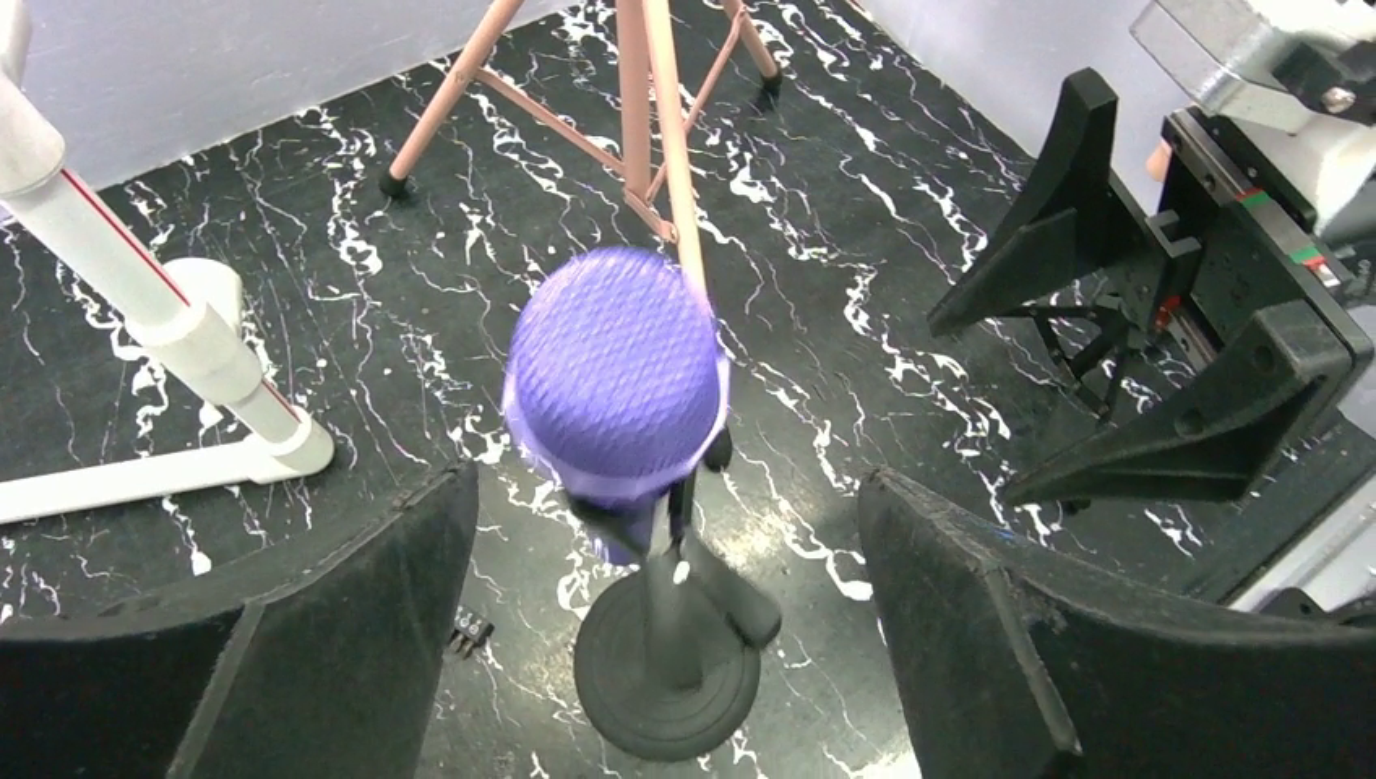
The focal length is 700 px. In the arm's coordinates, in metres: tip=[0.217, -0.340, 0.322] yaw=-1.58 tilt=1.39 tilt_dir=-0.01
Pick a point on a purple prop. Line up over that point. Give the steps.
Purple prop: pixel (614, 393)
Going straight down, the gripper lands at: (664, 479)
Gap right in the image ≈ -0.010 m
Gap up in the image ≈ 0.008 m
Image right, in the arm's axes = (cos(yaw), sin(yaw)) = (cos(-1.58), sin(-1.58)) = (-0.009, -1.000)
Image up, in the arm's axes = (-sin(yaw), cos(yaw)) = (1.000, -0.009)
Move = gap right × image right + gap up × image up = -0.010 × (-0.009, -1.000) + 0.008 × (1.000, -0.009) = (0.008, 0.010) m
Goal = tip + move = (0.217, -0.340) + (0.008, 0.010) = (0.225, -0.330) m
Length of the move = √(0.008² + 0.010²) = 0.013 m
Lined up already (within 0.02 m)? 0.013 < 0.02, so yes
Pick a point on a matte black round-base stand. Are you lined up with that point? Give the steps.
Matte black round-base stand: pixel (670, 714)
Going straight down, the gripper lands at: (664, 479)
Gap right in the image ≈ 0.013 m
Gap up in the image ≈ -0.022 m
Image right, in the arm's axes = (cos(yaw), sin(yaw)) = (cos(-1.58), sin(-1.58)) = (-0.009, -1.000)
Image up, in the arm's axes = (-sin(yaw), cos(yaw)) = (1.000, -0.009)
Move = gap right × image right + gap up × image up = 0.013 × (-0.009, -1.000) + (-0.022) × (1.000, -0.009) = (-0.022, -0.013) m
Goal = tip + move = (0.217, -0.340) + (-0.022, -0.013) = (0.195, -0.353) m
Length of the move = √((-0.022)² + (-0.013)²) = 0.026 m
Lined up (within 0.02 m)? 0.026 ≥ 0.02, so no
